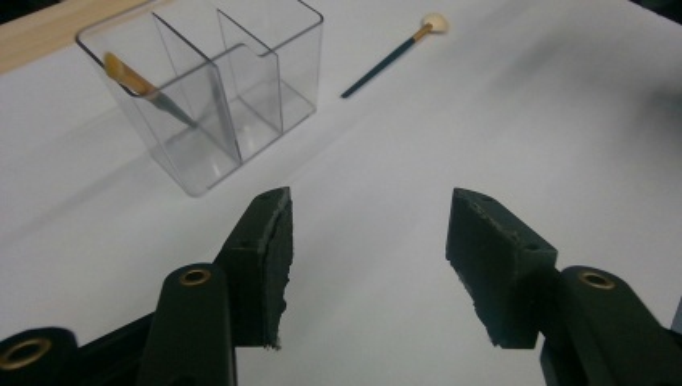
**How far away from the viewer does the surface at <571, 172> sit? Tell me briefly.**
The camera sees the surface at <571, 172> at a depth of 11.6 in.

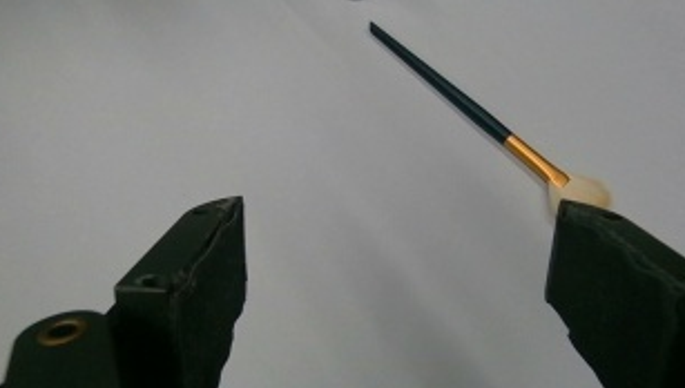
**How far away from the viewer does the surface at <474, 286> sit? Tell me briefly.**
The camera sees the surface at <474, 286> at a depth of 8.3 in.

